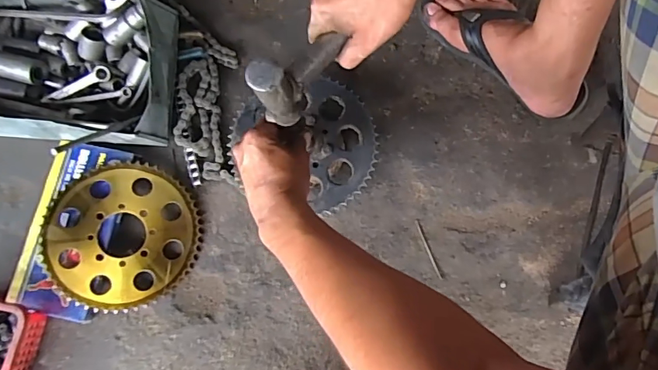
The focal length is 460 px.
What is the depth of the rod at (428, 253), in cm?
66.4
